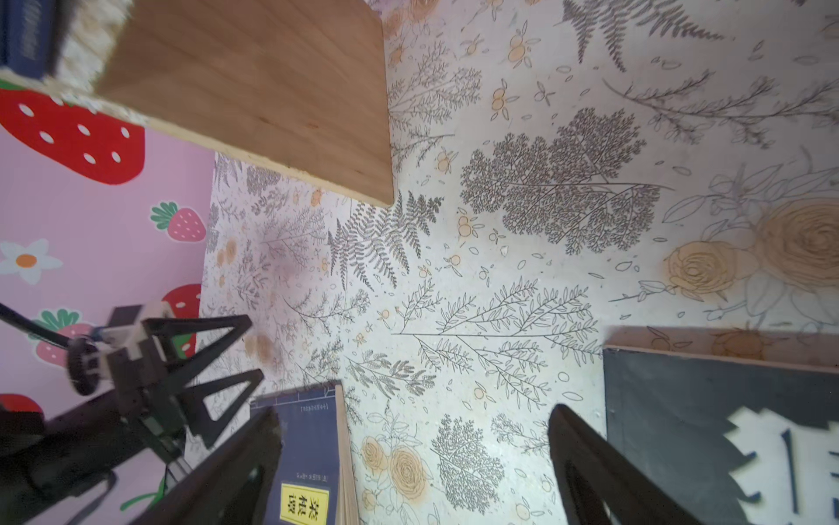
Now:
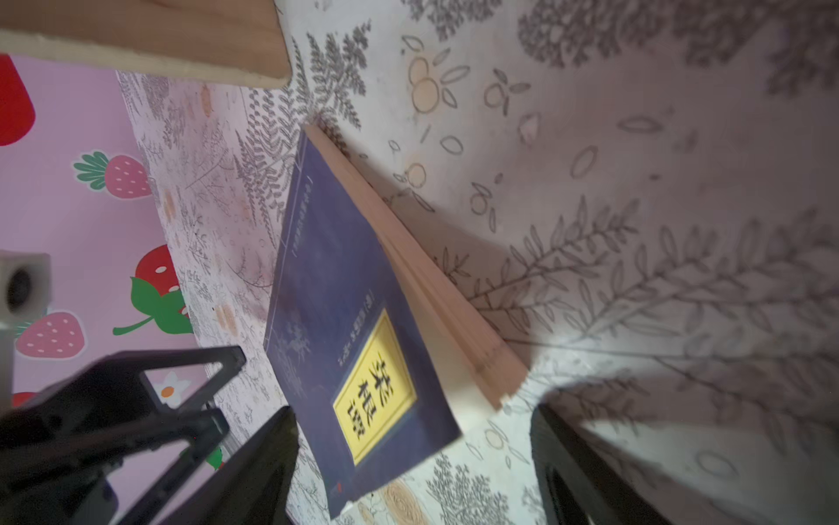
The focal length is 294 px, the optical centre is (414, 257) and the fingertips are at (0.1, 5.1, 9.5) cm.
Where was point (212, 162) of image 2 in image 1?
[303, 231]
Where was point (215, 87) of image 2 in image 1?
[329, 193]
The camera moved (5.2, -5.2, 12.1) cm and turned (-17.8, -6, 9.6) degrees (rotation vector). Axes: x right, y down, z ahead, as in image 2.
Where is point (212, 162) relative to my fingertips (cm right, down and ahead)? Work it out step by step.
Match in image 1: (303, 231)
Lens distortion: small
Without the rotation = (303, 231) rotated by (17.8, 6, -9.6) degrees = (320, 154)
Parallax in x = 320 - 212 = 108 px
Pixels from centre = 320 - 414 = -94 px
Depth = (focal length * move right - pixels from centre * move ahead) / parallax = (294 * 5.2 - (-94) * 12.1) / 108 = (1528.8 - (-1137.4)) / 108 = 2666.2 / 108 = 24.7 cm
Right of the camera ≈ -17.0 cm
Down from the camera ≈ -7.5 cm
From the fingertips = (right, down, depth) - fingertips = (-17.0, -7.5, 24.7) - (0.1, 5.1, 9.5) = (-17.1, -12.6, 15.2) cm
Between the fingers? no
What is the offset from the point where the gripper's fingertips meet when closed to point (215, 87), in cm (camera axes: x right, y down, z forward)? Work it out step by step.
Match in image 1: (329, 193)
Lens distortion: small
Without the rotation = (329, 193) rotated by (17.8, 6, -9.6) degrees = (335, 105)
Parallax in x = 335 - 215 = 120 px
Pixels from centre = 335 - 414 = -79 px
Depth = (focal length * move right - pixels from centre * move ahead) / parallax = (294 * 5.2 - (-79) * 12.1) / 120 = (1528.8 - (-955.9)) / 120 = 2484.7 / 120 = 20.7 cm
Right of the camera ≈ -14.0 cm
Down from the camera ≈ -11.1 cm
From the fingertips = (right, down, depth) - fingertips = (-14.0, -11.1, 20.7) - (0.1, 5.1, 9.5) = (-14.1, -16.2, 11.2) cm
Between the fingers? no
